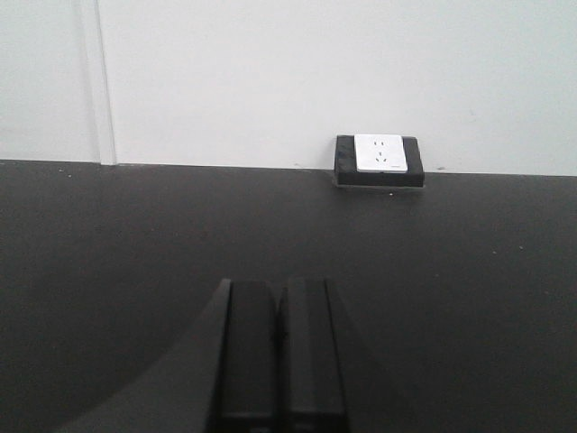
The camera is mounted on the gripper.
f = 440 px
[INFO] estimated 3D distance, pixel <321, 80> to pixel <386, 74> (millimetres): 113
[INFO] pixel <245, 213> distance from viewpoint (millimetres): 652
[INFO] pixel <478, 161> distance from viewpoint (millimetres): 843
